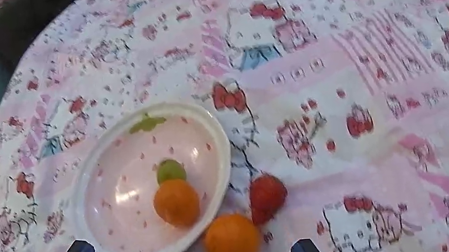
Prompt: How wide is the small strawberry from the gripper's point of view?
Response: Approximately 35mm.

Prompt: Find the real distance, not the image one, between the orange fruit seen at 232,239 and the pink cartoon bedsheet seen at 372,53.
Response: Somewhere around 226mm.

